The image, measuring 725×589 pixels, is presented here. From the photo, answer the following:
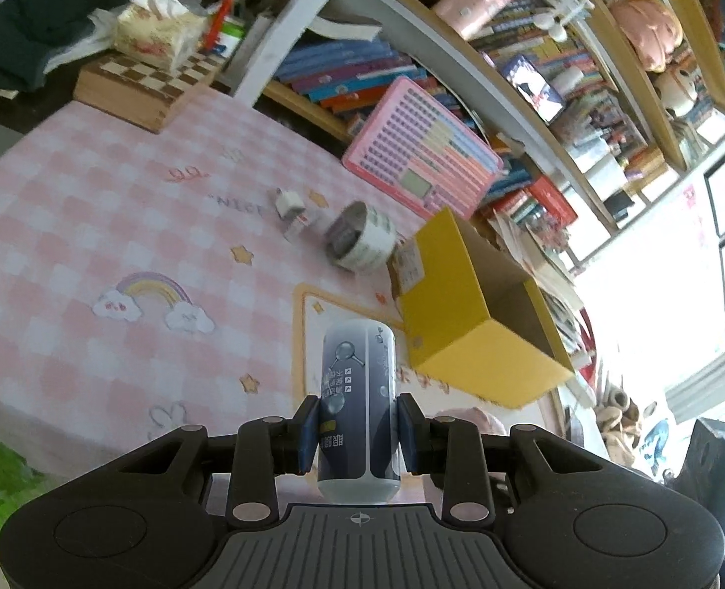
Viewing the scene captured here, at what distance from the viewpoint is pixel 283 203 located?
0.448 meters

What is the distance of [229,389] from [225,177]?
0.282 m

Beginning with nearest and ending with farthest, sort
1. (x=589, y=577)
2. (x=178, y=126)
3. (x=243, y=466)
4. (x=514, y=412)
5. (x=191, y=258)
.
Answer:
(x=589, y=577) < (x=243, y=466) < (x=191, y=258) < (x=178, y=126) < (x=514, y=412)

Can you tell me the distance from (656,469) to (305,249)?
10.878 ft

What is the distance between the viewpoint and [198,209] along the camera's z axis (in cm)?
36.9

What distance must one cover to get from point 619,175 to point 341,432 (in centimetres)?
94.7

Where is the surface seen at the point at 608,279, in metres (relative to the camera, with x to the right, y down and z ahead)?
(1.139, -0.083, 1.458)

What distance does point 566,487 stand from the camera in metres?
0.061

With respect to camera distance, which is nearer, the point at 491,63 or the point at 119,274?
the point at 119,274

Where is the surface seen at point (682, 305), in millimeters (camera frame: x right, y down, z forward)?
(1972, 32, 1670)

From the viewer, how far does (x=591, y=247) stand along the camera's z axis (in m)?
1.012

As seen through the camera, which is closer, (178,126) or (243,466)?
(243,466)

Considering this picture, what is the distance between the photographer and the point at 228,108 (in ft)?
1.787

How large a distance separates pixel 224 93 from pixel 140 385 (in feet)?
1.899

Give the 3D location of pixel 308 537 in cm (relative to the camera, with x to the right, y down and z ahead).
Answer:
(-0.9, 4.1, 5.3)

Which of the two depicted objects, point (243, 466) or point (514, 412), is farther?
point (514, 412)

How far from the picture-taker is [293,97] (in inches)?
25.34

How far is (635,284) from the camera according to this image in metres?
1.494

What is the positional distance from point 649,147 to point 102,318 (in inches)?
46.97

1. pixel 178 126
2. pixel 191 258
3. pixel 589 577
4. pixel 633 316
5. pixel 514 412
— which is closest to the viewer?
pixel 589 577

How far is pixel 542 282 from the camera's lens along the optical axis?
775 mm

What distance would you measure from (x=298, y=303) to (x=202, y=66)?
43.2 centimetres

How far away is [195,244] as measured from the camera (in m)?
0.338
